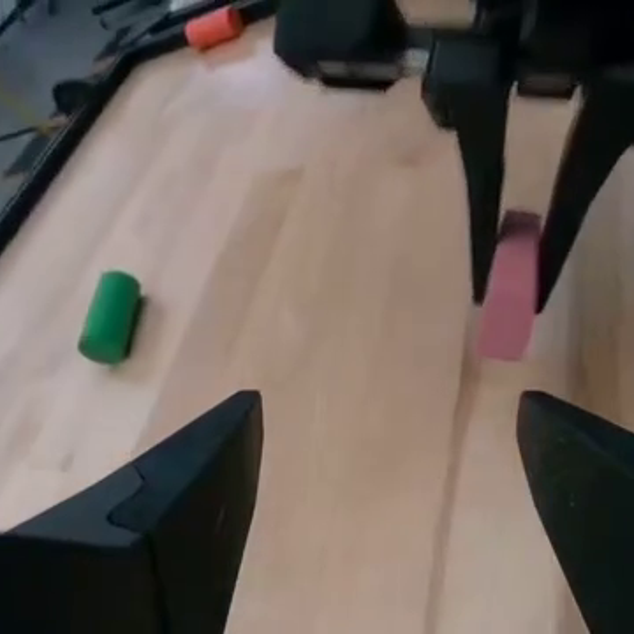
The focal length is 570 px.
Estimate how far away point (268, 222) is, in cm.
40.8
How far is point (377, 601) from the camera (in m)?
0.23
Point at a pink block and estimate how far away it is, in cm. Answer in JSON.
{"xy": [513, 280], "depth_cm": 18.0}
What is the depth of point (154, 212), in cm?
49.1
